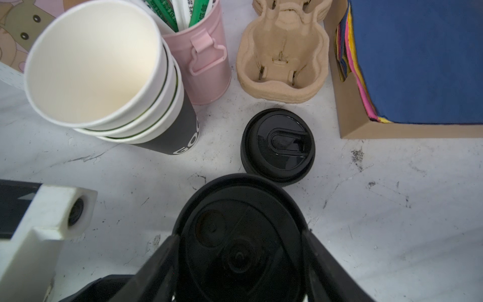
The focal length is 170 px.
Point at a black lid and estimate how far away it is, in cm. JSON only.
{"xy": [277, 152], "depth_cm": 18.6}
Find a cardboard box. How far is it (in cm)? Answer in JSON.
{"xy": [358, 127], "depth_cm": 19.5}
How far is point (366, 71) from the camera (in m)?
0.192
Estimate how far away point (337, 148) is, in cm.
22.9
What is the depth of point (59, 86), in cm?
11.0
